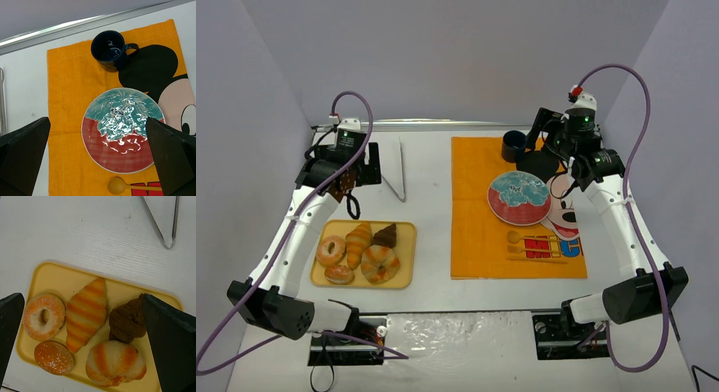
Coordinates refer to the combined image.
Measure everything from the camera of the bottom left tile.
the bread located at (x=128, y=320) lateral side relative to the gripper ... right
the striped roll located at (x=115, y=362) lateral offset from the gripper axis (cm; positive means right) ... +4.8
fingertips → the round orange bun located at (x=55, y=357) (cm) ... 27.8
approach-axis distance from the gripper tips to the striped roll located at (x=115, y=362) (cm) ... 1.8
